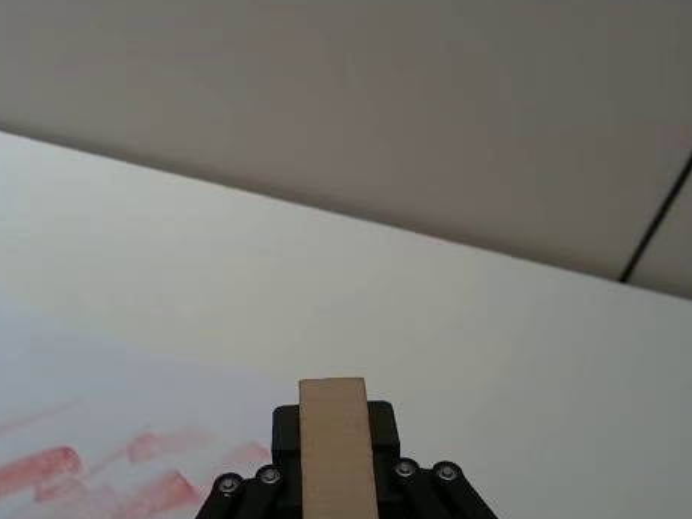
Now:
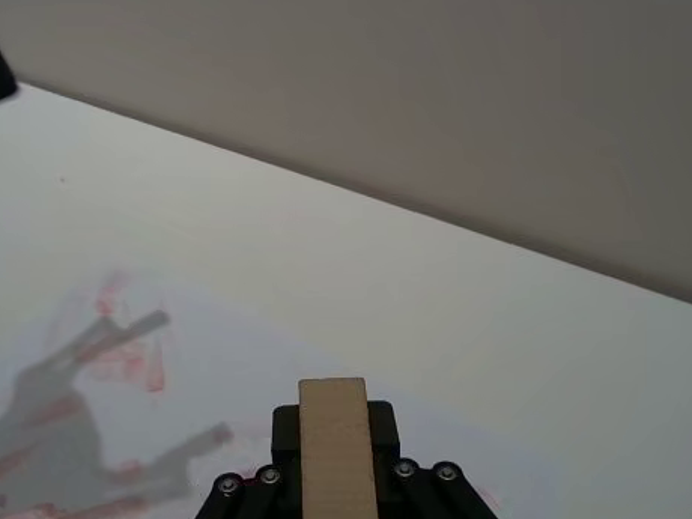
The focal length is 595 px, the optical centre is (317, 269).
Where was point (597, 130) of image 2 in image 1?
[366, 71]
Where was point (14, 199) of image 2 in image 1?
out of view
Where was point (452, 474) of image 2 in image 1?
on the gripper
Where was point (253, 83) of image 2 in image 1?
[10, 42]
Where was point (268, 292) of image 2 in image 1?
[30, 261]
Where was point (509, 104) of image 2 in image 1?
[281, 49]
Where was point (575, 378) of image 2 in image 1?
[365, 316]
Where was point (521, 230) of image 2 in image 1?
[308, 187]
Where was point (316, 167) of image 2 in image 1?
[92, 138]
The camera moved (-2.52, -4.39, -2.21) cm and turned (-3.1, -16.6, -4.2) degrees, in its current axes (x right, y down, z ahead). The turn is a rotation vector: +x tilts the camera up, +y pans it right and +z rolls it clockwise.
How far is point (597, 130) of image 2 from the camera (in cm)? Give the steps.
Same point in image 1: (366, 71)
Lens distortion: small
Corrected for the turn = (366, 71) rotated by (3.1, 16.6, 4.2) degrees = (570, 29)
Disparity in y = 29 - 130 = -101 px
Pixels from centre = 29 - 269 = -240 px
Depth = (focal length * move down - pixels from centre * move ahead) / disparity = (595 * (-4.39) - (-240) * (-2.21)) / (-101) = (-2612.05 - 530.4) / (-101) = -3142.45 / (-101) = 31.1 cm
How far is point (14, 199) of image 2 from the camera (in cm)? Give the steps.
Same point in image 1: out of view, so can't triangulate
Depth by eye ~ 43.9 cm
